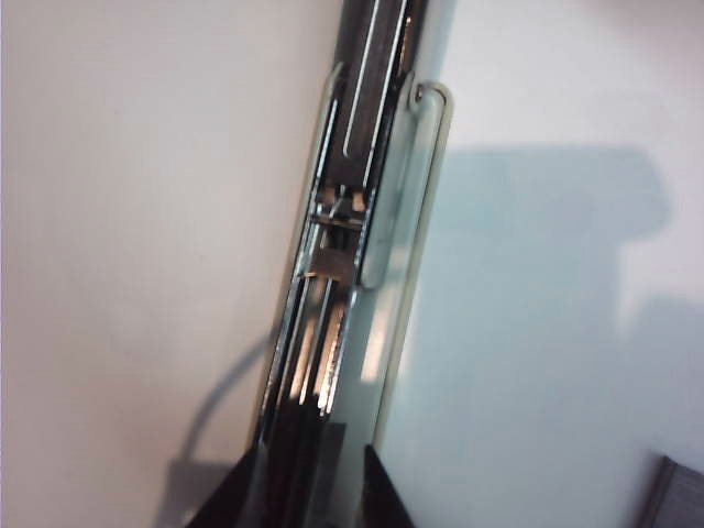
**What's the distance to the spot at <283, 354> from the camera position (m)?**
0.122 metres

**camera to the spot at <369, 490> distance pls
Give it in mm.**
83 millimetres

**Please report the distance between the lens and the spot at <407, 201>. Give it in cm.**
13.9 centimetres

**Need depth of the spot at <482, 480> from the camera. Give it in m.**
0.138 metres

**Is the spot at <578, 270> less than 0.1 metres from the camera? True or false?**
False

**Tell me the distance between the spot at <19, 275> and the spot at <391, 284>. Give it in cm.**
12.6 centimetres

